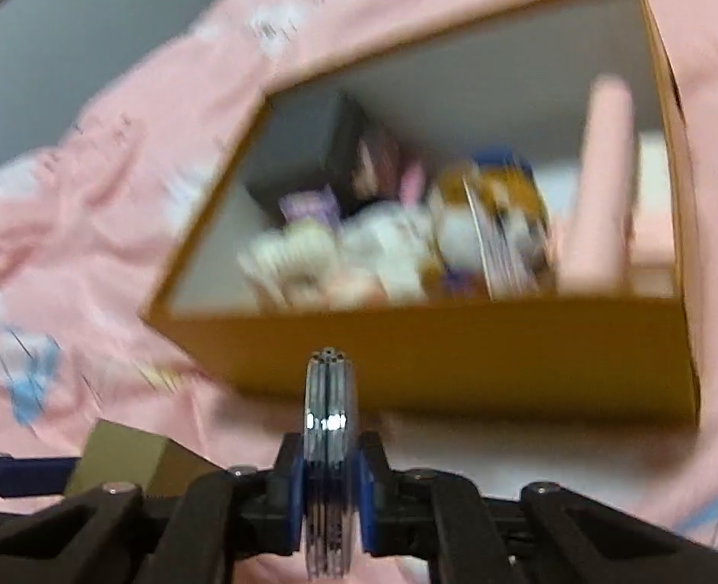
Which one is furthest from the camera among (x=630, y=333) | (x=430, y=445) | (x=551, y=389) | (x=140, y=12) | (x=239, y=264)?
(x=140, y=12)

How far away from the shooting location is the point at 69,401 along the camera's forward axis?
1.324ft

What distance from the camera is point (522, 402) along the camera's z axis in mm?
255

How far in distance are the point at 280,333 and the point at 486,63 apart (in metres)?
0.225

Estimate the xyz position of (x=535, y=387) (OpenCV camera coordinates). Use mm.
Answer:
(78, 42, 239)

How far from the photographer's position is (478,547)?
0.230 ft

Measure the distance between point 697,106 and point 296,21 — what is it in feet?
1.847

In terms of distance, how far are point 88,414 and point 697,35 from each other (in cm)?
52.7

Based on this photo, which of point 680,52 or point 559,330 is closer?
point 559,330

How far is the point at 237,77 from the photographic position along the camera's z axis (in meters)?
0.686

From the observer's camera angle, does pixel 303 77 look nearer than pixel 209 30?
Yes

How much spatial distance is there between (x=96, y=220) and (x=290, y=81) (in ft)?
0.889

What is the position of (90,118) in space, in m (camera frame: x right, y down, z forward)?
(-0.434, -0.286, 0.820)

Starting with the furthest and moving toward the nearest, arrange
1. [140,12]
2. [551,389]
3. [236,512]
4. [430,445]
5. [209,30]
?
[140,12] → [209,30] → [430,445] → [551,389] → [236,512]

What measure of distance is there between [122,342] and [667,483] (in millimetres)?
410

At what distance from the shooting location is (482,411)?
278mm

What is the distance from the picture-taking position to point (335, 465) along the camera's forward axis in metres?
0.115

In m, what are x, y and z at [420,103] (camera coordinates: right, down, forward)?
(0.046, -0.138, 0.401)

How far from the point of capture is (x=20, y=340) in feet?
1.369

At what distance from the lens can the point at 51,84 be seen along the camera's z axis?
4.569ft

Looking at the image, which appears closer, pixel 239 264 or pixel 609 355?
pixel 609 355

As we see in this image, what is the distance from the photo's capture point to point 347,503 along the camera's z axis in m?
0.115

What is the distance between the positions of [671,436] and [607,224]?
0.323ft
